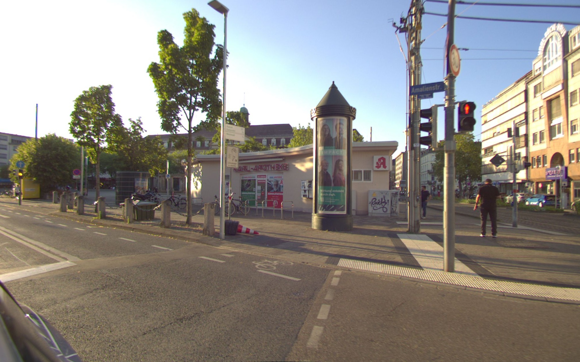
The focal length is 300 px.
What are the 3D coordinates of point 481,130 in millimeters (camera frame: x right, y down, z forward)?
(39969, -9849, 61370)

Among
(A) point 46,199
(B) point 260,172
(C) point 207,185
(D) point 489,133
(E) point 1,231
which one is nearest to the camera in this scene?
(E) point 1,231

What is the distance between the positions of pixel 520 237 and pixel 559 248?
4.08 feet

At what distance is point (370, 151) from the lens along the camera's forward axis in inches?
664

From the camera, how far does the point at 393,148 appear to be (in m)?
16.7

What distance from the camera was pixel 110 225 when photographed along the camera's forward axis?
12.7 meters

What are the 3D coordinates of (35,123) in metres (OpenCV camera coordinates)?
(-29.30, -6.48, 35.31)

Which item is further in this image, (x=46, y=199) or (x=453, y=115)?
(x=46, y=199)

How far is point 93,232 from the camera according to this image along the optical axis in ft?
35.2

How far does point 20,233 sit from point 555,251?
15.2 m

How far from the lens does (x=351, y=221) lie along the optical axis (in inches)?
418

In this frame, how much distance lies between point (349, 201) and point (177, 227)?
20.9 feet

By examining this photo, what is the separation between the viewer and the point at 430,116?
6.16 meters

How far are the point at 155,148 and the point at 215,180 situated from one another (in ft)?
29.8

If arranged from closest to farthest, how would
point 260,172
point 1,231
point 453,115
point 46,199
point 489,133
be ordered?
point 453,115 → point 1,231 → point 260,172 → point 46,199 → point 489,133

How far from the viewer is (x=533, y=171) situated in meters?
43.2

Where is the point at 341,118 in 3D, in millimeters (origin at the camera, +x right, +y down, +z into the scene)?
(1980, -2142, 10696)

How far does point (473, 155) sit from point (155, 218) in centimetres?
7768

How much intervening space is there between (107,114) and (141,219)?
7.37 metres

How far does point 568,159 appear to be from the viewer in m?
36.0

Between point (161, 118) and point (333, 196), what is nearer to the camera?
point (333, 196)

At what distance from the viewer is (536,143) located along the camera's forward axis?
4245 cm

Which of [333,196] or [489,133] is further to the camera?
[489,133]
